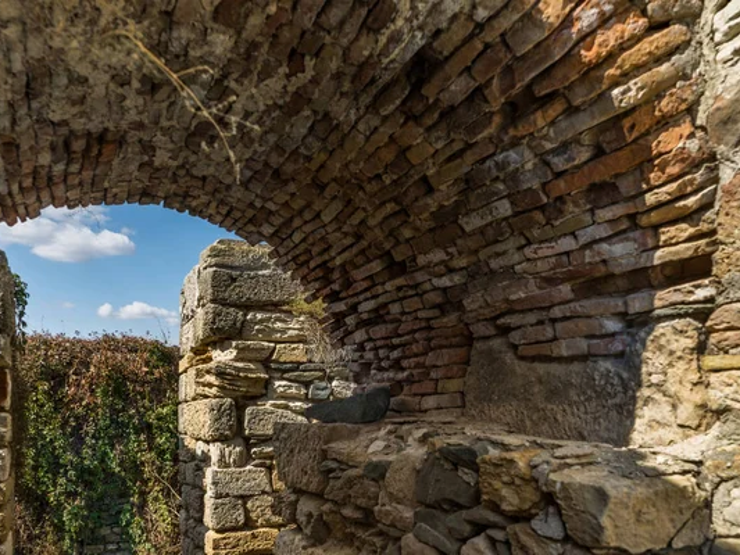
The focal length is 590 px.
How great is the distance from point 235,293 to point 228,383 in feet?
2.89

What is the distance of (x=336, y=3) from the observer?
87.1 inches

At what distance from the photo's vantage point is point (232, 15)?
89.0 inches

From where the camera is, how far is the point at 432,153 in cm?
275

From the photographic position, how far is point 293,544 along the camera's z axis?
3.44m

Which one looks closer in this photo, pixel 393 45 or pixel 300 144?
pixel 393 45

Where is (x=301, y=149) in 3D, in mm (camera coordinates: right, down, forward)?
(-362, -684, 3162)

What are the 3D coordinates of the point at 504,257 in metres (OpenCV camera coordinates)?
(0.64, -0.10, 2.82)

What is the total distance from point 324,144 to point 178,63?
852mm

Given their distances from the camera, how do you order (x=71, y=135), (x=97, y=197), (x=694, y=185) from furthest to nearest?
(x=97, y=197) → (x=71, y=135) → (x=694, y=185)

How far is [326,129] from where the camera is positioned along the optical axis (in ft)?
9.77

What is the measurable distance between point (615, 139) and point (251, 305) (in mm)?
4408

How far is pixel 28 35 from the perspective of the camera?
7.28 feet

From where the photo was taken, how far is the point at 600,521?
1.67 metres

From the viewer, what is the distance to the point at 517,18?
208 cm

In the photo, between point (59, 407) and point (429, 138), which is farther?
point (59, 407)

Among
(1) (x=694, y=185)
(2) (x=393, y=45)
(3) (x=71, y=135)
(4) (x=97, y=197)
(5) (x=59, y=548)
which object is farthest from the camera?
(5) (x=59, y=548)

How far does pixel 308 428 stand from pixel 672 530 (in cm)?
216

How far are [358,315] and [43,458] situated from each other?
5862 millimetres

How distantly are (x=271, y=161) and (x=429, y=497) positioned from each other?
1.96 m

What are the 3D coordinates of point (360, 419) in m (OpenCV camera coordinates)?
(-0.06, 0.89, 3.72)

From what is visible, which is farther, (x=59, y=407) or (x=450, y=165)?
(x=59, y=407)

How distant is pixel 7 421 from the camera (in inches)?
198
